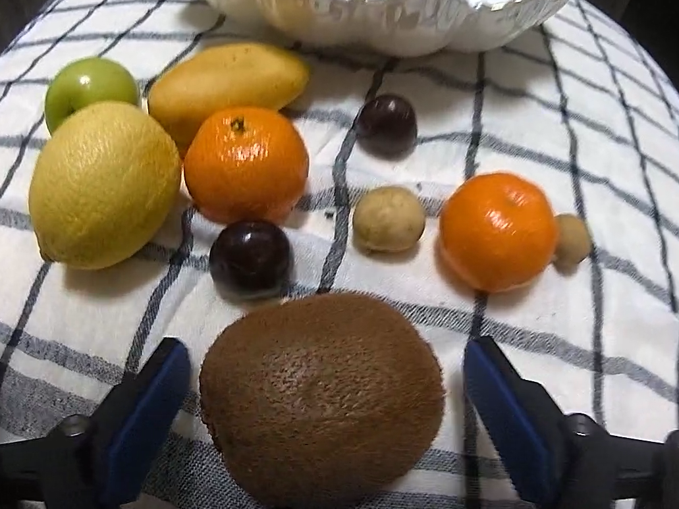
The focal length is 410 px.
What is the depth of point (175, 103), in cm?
15.5
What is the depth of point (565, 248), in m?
0.15
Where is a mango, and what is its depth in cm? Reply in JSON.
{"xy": [228, 83], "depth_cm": 16.0}
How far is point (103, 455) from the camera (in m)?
0.06
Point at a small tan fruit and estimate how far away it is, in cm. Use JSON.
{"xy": [390, 220], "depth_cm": 14.3}
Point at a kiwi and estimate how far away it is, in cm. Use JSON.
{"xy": [324, 400], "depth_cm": 8.2}
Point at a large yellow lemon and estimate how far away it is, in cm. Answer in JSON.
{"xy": [103, 186], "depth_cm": 11.4}
